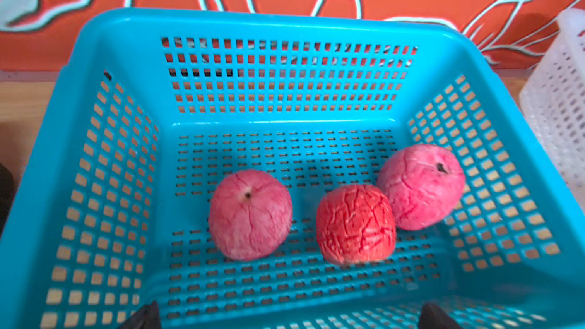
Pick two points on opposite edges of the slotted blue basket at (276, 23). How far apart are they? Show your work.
True size ≈ 35.9 cm
Edge pixels: (12, 209), (580, 209)
Size in the image = 580 − 12 = 568 px
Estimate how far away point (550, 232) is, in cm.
19.3
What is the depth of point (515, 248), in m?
0.212
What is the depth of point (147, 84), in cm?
24.4
